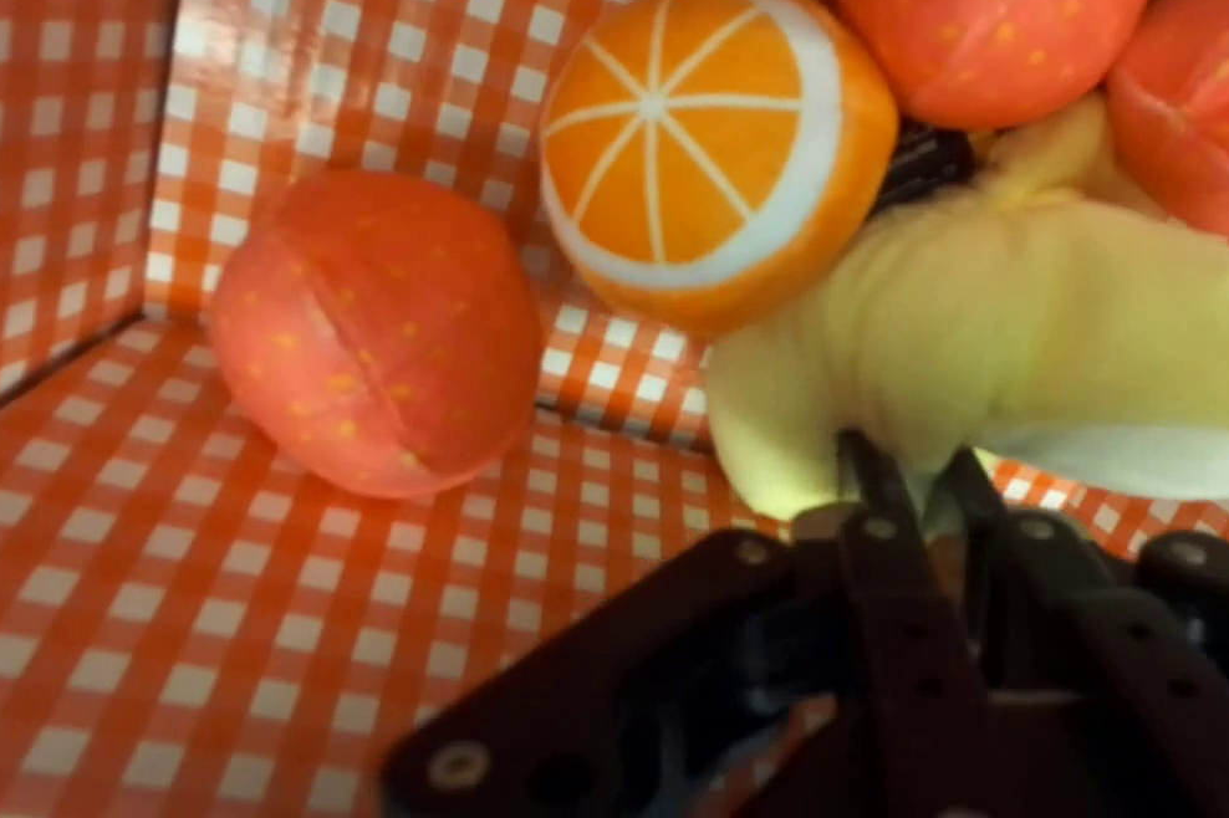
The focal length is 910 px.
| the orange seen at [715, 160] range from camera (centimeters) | 13 |
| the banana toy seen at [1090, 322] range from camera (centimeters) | 15 |
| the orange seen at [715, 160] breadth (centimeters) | 6 |
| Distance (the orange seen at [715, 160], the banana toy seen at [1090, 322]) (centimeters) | 6 |
